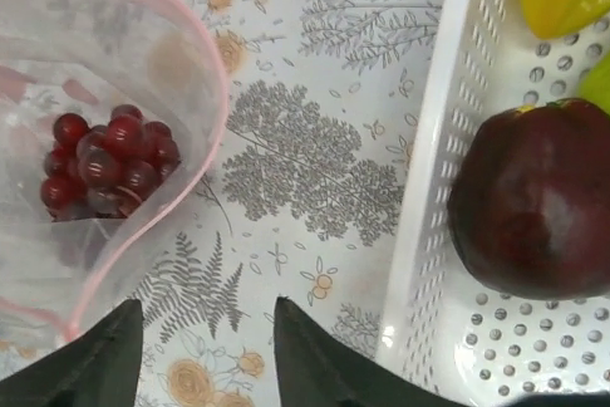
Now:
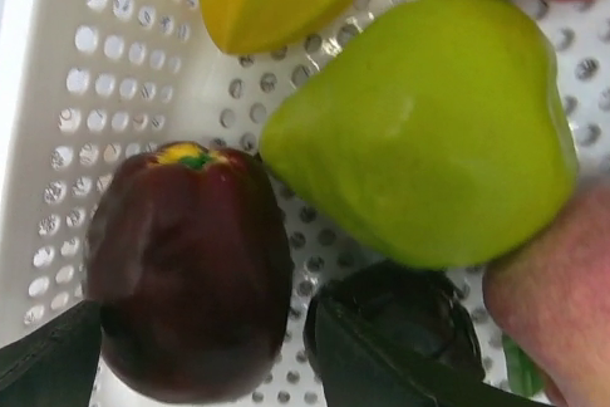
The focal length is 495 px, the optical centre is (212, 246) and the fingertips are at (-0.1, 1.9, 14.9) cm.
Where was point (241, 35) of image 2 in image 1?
[562, 21]
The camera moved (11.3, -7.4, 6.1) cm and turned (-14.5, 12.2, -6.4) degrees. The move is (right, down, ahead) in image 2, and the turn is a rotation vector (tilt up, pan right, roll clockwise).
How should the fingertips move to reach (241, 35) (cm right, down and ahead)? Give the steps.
Same point in image 1: (562, 21)
Lens distortion: small
With the camera's turn undone = (562, 21) rotated by (14.5, -12.2, 6.4) degrees = (487, -71)
Parallax in x = 487 − 241 = 246 px
Pixels from centre = 487 − 212 = 275 px
Depth = (focal length × move right − pixels from centre × move ahead) ÷ parallax = (495 × 11.3 − 275 × 6.1) ÷ 246 = (5593.5 − 1677.5) ÷ 246 = 3916 ÷ 246 = 15.9 cm
Right of the camera = (x − centre x) × depth ÷ focal length = (241 − 212) × 15.9 ÷ 495 = 0.9 cm
Down from the camera = (y − centre y) × depth ÷ focal length = (35 − 246) × 15.9 ÷ 495 = -6.8 cm
Offset = (right, down, depth) − fingertips = (0.9, -6.8, 15.9) − (-0.1, 1.9, 14.9) = (1.0, -8.7, 1.0) cm
Between the fingers? no
